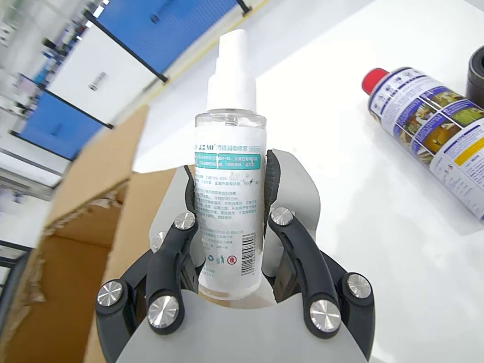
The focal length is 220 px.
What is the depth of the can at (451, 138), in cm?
17.7
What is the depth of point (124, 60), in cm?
284.8
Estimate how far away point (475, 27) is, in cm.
25.6
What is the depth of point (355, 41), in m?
0.37
